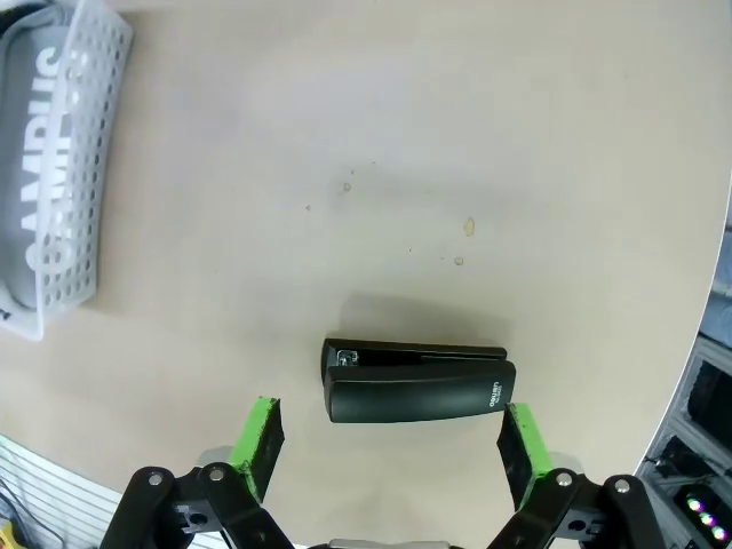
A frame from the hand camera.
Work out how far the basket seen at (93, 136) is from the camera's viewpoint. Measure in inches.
8.4 inches.
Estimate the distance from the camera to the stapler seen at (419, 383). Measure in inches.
8.7 inches.
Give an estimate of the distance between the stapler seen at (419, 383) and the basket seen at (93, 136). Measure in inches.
10.0 inches.
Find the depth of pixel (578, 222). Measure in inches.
9.6 inches.
